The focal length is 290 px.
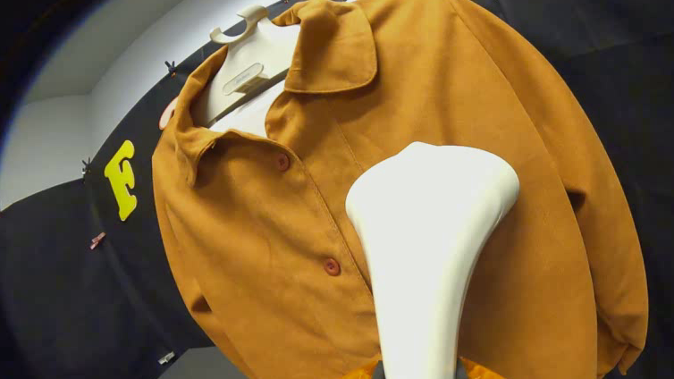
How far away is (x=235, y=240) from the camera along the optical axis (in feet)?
0.85

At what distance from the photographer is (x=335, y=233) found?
0.700 feet

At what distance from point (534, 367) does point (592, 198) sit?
0.535ft

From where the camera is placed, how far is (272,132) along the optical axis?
0.23 metres

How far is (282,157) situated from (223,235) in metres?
0.11

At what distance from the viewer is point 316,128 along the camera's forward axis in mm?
216

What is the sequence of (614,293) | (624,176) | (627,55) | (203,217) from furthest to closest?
(624,176)
(627,55)
(203,217)
(614,293)

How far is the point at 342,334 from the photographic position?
22.2 centimetres

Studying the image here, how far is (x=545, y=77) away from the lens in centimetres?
16.0

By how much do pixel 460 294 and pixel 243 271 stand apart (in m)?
0.21

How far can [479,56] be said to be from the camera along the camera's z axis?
18.0 centimetres

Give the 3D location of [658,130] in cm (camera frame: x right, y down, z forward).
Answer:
(59.2, -18.5, 29.9)

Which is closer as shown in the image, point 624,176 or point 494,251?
point 494,251

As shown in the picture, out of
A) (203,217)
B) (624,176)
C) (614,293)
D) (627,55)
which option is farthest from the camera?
(624,176)

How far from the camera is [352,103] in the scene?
208 mm

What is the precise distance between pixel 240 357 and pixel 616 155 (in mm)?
822

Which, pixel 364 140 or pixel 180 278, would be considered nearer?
pixel 364 140

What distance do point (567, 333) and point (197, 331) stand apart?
134.6 centimetres

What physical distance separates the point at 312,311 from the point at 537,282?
0.19m

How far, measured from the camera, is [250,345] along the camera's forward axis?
0.880 feet

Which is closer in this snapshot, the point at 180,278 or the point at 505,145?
the point at 505,145

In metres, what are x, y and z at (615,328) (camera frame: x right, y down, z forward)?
(0.254, 0.143, 0.148)

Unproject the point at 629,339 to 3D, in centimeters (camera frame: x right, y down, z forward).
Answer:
(28.3, 16.4, 14.0)
